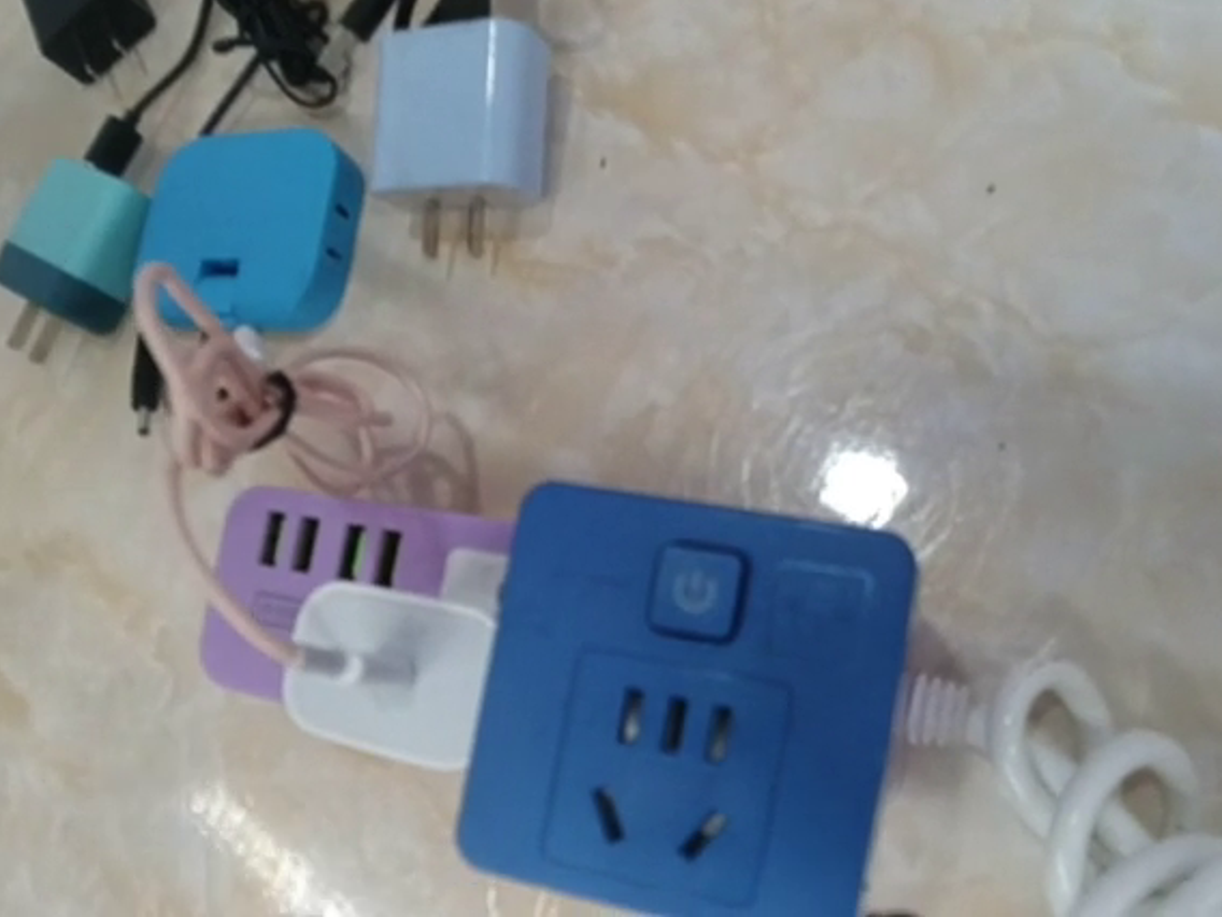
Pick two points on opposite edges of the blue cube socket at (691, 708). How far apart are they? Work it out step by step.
True size ~ 5.8 cm
Edge pixels: (491, 672), (888, 745)
Size in the image = sqrt((888 - 491)**2 + (745 - 672)**2) = 404 px
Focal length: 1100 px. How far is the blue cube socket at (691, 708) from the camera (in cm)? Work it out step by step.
Depth = focal length * true size / size in the image = 1100 * 5.8 / 404 = 15.8 cm
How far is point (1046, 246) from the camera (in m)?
0.24
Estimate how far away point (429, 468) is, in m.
0.28
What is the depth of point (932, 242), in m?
0.24
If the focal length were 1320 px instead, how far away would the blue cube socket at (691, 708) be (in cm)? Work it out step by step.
Depth = focal length * true size / size in the image = 1320 * 5.8 / 404 = 19.0 cm
